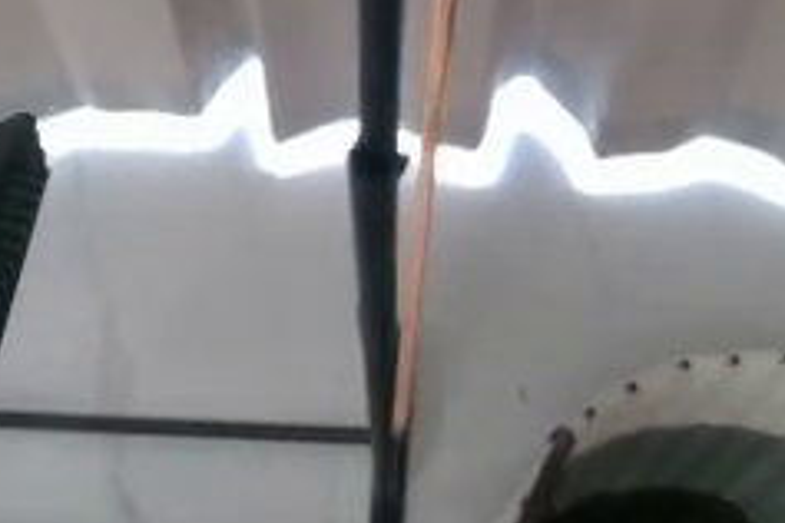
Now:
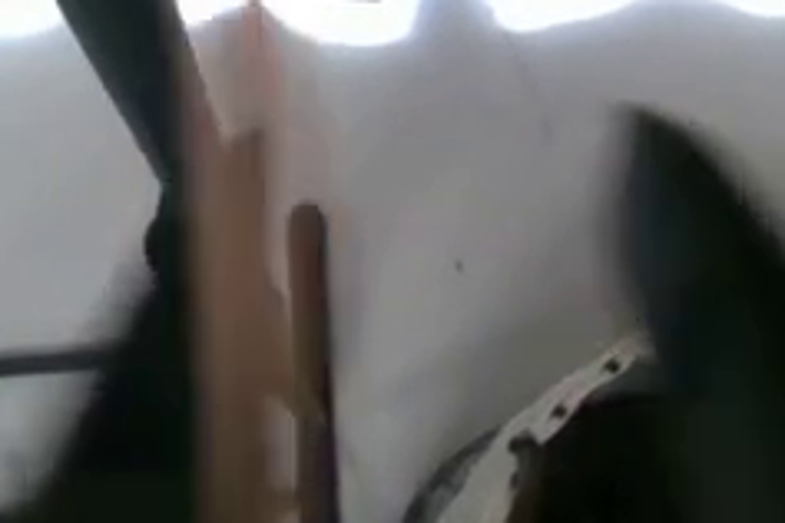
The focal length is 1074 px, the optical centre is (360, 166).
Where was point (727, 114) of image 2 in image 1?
[761, 288]
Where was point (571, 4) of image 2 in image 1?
[634, 178]
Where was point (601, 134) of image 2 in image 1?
[650, 294]
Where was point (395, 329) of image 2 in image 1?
[463, 431]
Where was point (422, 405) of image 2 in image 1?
[479, 498]
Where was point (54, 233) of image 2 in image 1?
[190, 317]
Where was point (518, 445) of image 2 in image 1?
[555, 430]
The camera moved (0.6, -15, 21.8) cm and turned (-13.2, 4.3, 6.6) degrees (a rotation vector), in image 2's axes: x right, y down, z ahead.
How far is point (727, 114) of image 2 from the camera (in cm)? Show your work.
Same point in image 1: (761, 288)
Lens distortion: small
Corrected for the turn = (761, 288) rotated by (13.2, -4.3, -6.6) degrees = (670, -2)
Parallax in y = -2 − 114 = -116 px
Pixels from centre = -2 − 166 = -168 px
Depth = (focal length × move down − pixels from centre × move ahead) ÷ parallax = (1074 × (-15) − (-168) × 21.8) ÷ (-116) = (-16110 − (-3662.4)) ÷ (-116) = -12447.6 ÷ (-116) = 107.3 cm
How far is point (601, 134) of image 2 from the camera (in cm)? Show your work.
Same point in image 1: (650, 294)
Lens distortion: small
Corrected for the turn = (650, 294) rotated by (13.2, -4.3, -6.6) degrees = (564, 17)
Parallax in y = 17 − 134 = -117 px
Pixels from centre = 17 − 166 = -149 px
Depth = (focal length × move down − pixels from centre × move ahead) ÷ parallax = (1074 × (-15) − (-149) × 21.8) ÷ (-117) = (-16110 − (-3248.2)) ÷ (-117) = -12861.8 ÷ (-117) = 109.9 cm
